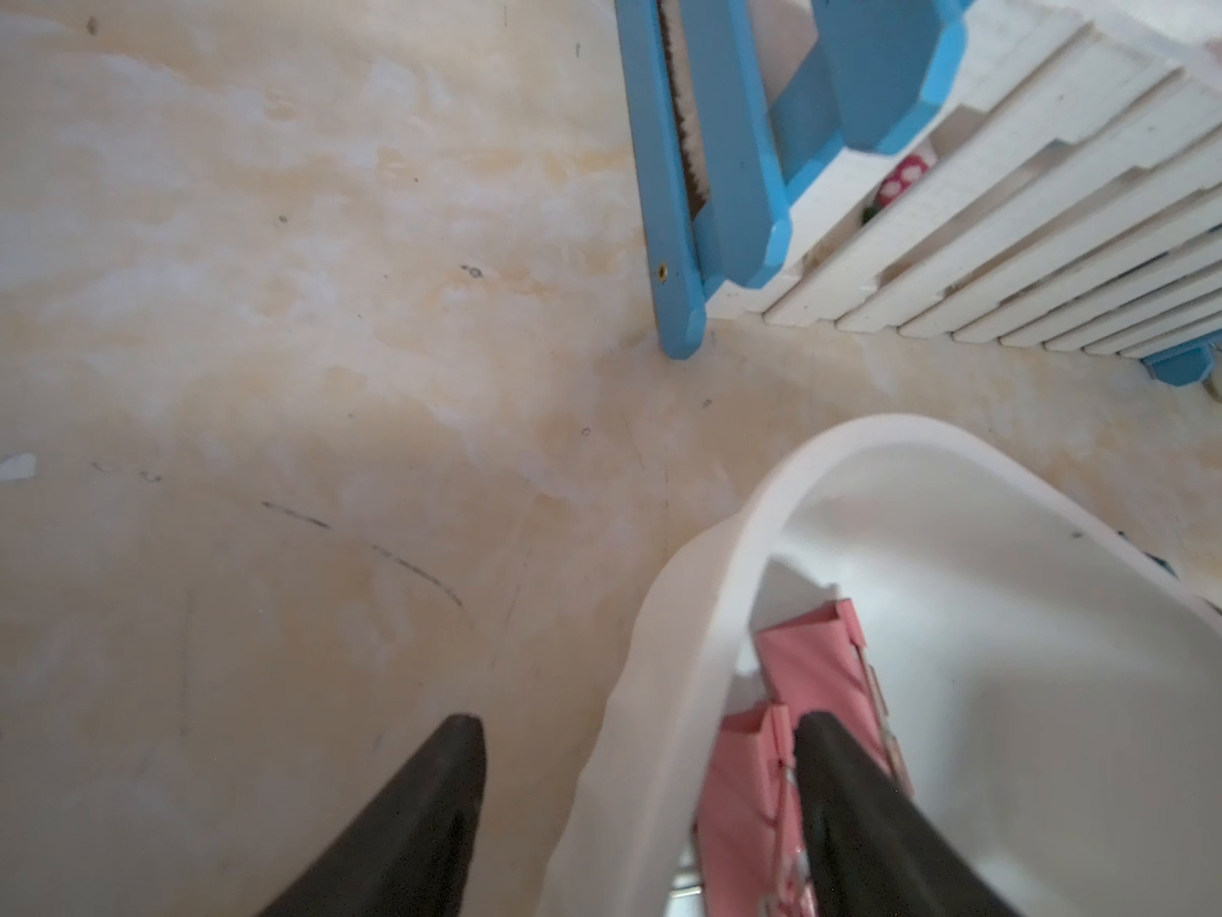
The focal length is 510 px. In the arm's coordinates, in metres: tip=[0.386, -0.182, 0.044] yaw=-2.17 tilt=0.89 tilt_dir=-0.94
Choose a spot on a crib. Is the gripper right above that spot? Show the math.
Crib: pixel (1044, 199)
Going straight down, the gripper lands at: (581, 723)
Error right in the image ≈ 0.100 m
Error up in the image ≈ 0.119 m
Image right, in the arm's axes = (cos(yaw), sin(yaw)) = (cos(-2.17), sin(-2.17)) = (-0.564, -0.826)
Image up, in the arm's axes = (-sin(yaw), cos(yaw)) = (0.826, -0.564)
Move = error right * image right + error up * image up = 0.100 * (-0.564, -0.826) + 0.119 * (0.826, -0.564) = (0.042, -0.150) m
New position = tip + move = (0.386, -0.182) + (0.042, -0.150) = (0.428, -0.332) m
Length of the move = sqrt(0.042^2 + (-0.150)^2) = 0.156 m
Lined up (within 0.02 m)? 0.156 >= 0.02, so no
